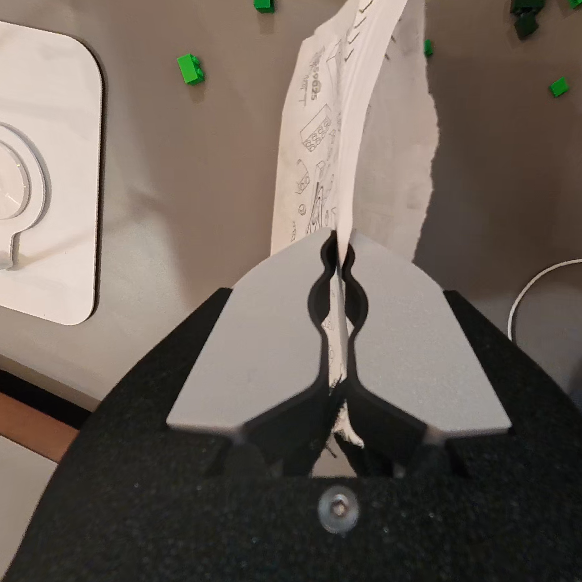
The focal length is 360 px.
distance camera to the spot at (x=37, y=202):
305 mm
depth at the spot at (x=556, y=456):
57 mm
sensor-to-spot at (x=303, y=244) distance:
115 mm
nearer the camera, the spot at (x=481, y=249) or the spot at (x=227, y=513):
the spot at (x=227, y=513)
the spot at (x=553, y=5) range from camera:
172 mm
lens-to-spot at (x=431, y=353) distance:
76 mm
